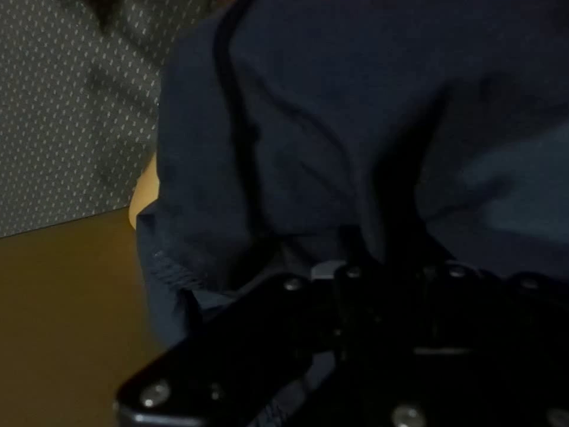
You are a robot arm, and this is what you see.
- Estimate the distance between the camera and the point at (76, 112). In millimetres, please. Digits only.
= 1130
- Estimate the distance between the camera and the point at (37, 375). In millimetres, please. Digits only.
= 326
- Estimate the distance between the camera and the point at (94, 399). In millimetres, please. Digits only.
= 332
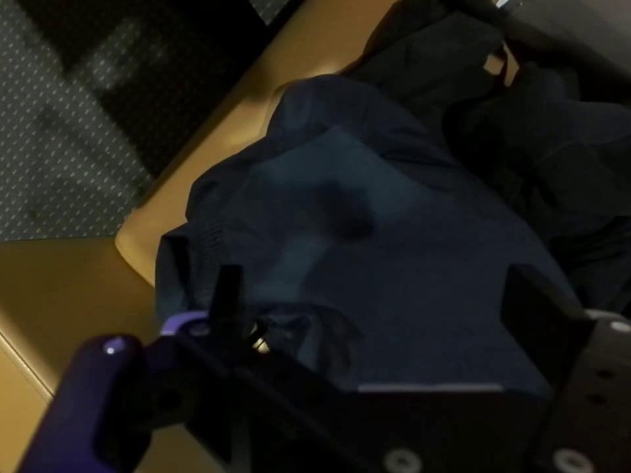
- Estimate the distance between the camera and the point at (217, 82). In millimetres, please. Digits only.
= 1087
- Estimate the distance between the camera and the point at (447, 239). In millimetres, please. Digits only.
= 346
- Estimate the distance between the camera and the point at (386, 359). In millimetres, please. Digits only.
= 340
